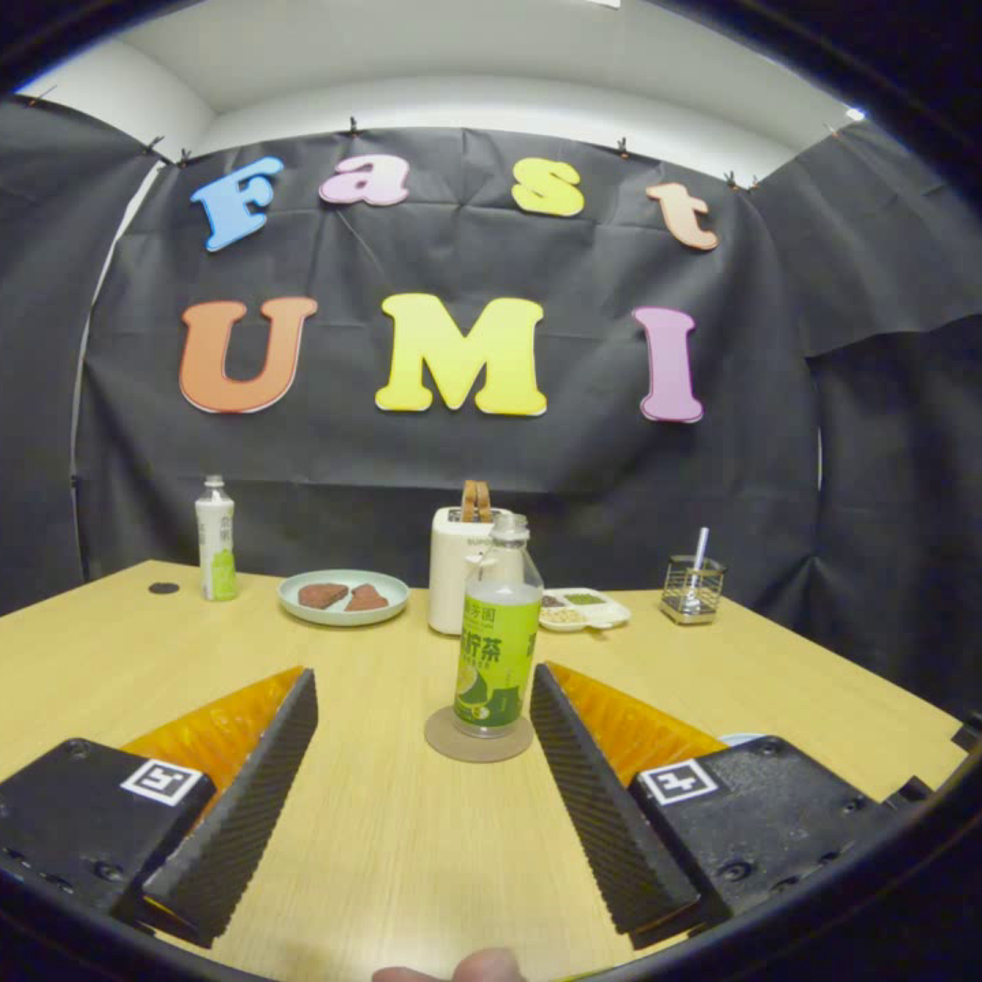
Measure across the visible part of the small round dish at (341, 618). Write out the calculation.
Actual size ~ 19.4 cm
Edges: (278, 598), (408, 598)
Size in pixels = 408 - 278 = 130 px
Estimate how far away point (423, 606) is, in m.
0.647
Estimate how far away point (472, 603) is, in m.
0.307
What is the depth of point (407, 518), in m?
0.810
